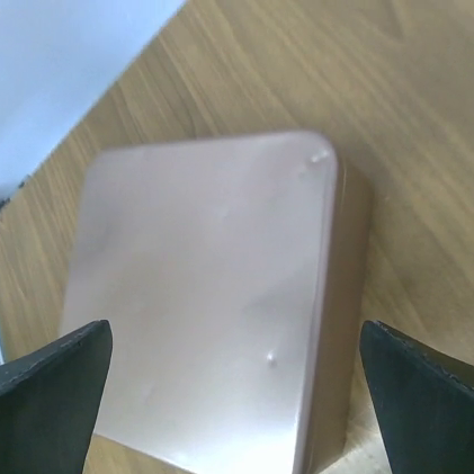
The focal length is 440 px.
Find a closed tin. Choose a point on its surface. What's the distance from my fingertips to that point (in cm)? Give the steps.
Where the fingertips would meet: at (232, 323), depth ~ 14.9 cm
Closed tin: at (207, 304), depth ~ 22.7 cm
Ahead = object depth - fingertip depth = 22.7 - 14.9 = 7.8 cm
Right of the fingertips ~ -1.3 cm
Down from the fingertips ~ -0.1 cm
Distance = sqrt(ahead**2 + right**2 + down**2) = sqrt(7.8**2 + (-1.3)**2 + (-0.1)**2) = 7.9 cm
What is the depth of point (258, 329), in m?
0.21
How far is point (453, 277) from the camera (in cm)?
22.6
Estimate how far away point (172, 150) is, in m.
0.26
